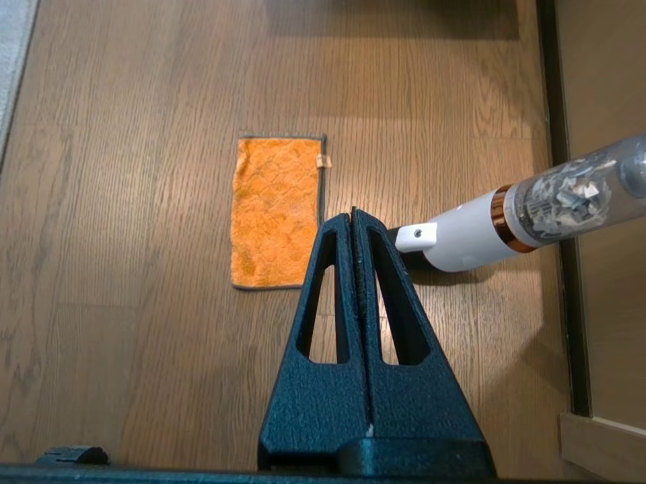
For point 422,85 versus point 260,367, closer to the camera is point 260,367.
In the comparison between point 505,70 and point 45,444, the closer to the camera is point 45,444.
The distance from point 571,165 to the cloth at 276,211 is 412 mm.
In this image, the depth of point 624,124 is roughly 520 mm.
As for point 571,165 and point 144,76, the farther away is point 144,76.
The estimated depth of the cloth at 276,211 from the camera is 670 mm.
